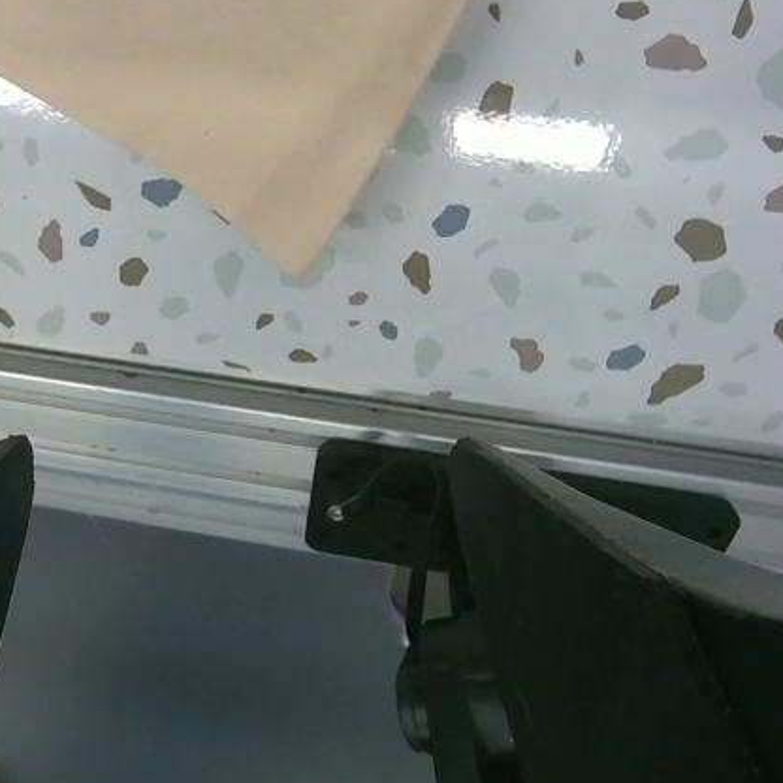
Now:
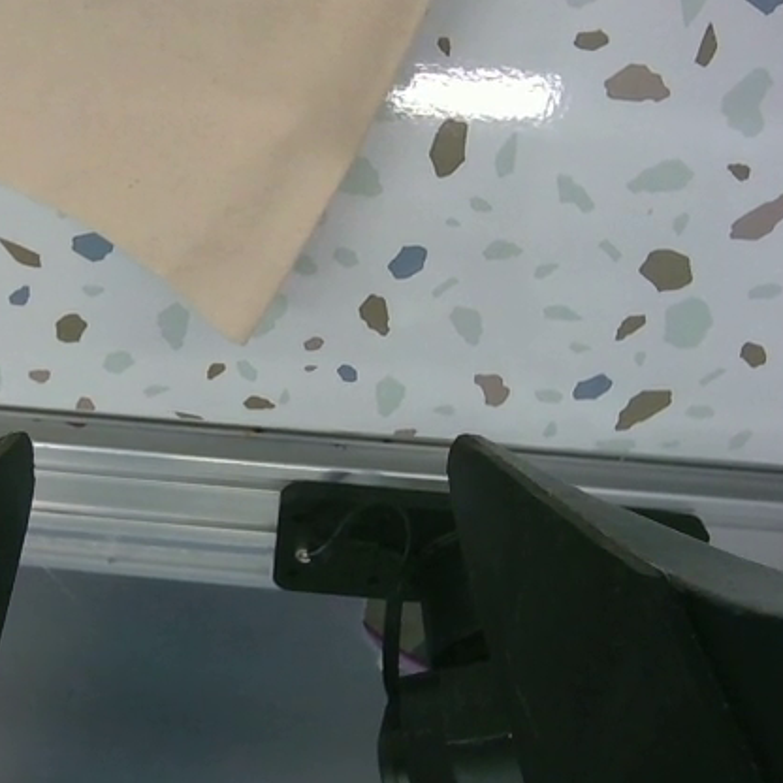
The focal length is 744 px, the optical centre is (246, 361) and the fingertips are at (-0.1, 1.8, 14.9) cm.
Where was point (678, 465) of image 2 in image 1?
[708, 451]
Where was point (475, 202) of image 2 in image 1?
[517, 164]
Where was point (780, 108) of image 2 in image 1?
out of view
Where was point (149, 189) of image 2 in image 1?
[218, 137]
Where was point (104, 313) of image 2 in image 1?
[165, 258]
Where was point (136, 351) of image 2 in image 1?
[191, 297]
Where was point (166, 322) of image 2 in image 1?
[221, 270]
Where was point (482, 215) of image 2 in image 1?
[524, 177]
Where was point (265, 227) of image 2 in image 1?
[320, 180]
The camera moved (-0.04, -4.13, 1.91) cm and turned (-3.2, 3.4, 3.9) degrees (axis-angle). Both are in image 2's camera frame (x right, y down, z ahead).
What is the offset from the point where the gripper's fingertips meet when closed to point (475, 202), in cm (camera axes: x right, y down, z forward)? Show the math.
In image 1: (517, 164)
Lens distortion: small
Without the rotation = (517, 164) rotated by (3.2, -3.4, -3.9) degrees = (457, 107)
Shift in y = 107 - 202 = -95 px
Pixels from centre = 107 - 361 = -254 px
Depth = (focal length · move down - pixels from centre · move ahead) / shift = (744 · (-4.13) - (-254) · 1.91) / (-95) = (-3072.72 - (-485.14)) / (-95) = -2587.58 / (-95) = 27.2 cm
Right of the camera = (x - centre x) · depth / focal length = (475 - 246) · 27.2 / 744 = 8.4 cm
Down from the camera = (y - centre y) · depth / focal length = (202 - 361) · 27.2 / 744 = -5.8 cm
Offset = (right, down, depth) - fingertips = (8.4, -5.8, 27.2) - (-0.1, 1.8, 14.9) = (8.5, -7.6, 12.3) cm
Between the fingers? no
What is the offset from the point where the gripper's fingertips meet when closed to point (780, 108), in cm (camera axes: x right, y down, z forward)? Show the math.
In image 1: out of view, so can't triangulate
Estimated depth ≈ 24.0 cm
Right of the camera ≈ 17.5 cm
Down from the camera ≈ -8.3 cm
Offset = (right, down, depth) - fingertips = (17.5, -8.3, 24.0) - (-0.1, 1.8, 14.9) = (17.6, -10.1, 9.1) cm
Between the fingers? no
